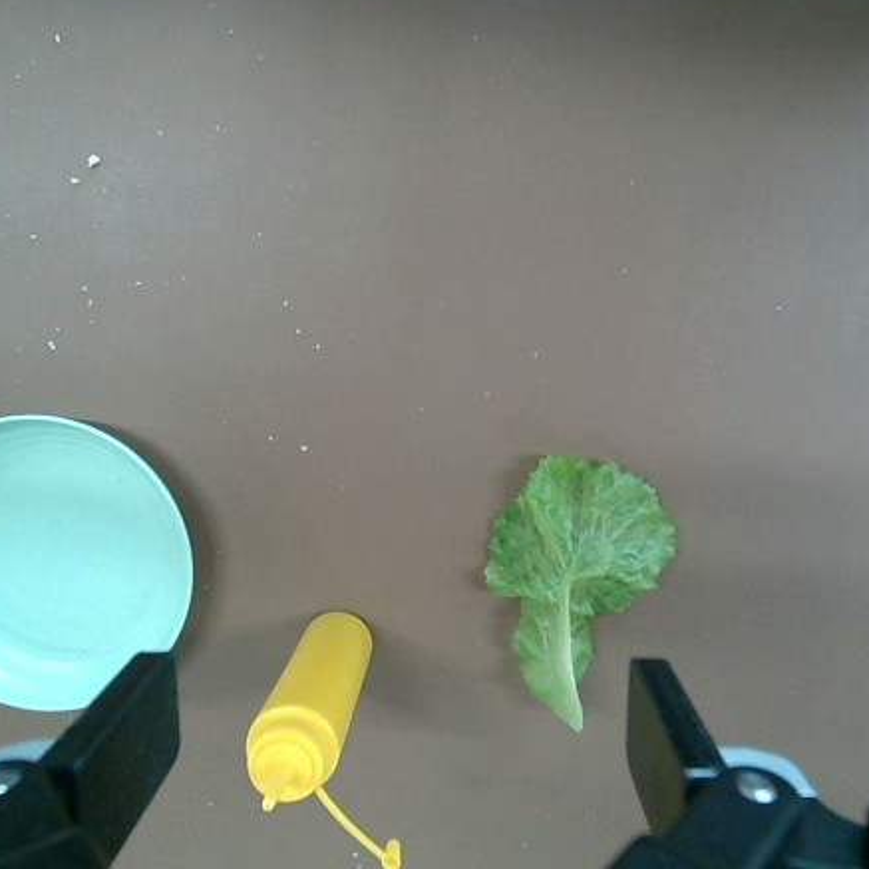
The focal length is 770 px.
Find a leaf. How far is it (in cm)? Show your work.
Location: (585, 539)
Opposite edges: (519, 662), (622, 469)
Size in pixels = √((622 − 519)² + (662 − 469)²) = 219 px
True size ≈ 14.3 cm
Distance = focal length × true size / size in pixels = 770 × 14.3 / 219 = 50.3 cm
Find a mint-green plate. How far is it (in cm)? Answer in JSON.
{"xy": [42, 565], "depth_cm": 51.7}
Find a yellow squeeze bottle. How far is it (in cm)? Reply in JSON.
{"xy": [299, 730], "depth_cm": 37.4}
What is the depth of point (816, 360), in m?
0.498
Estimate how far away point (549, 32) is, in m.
0.477
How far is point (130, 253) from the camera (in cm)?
49.6
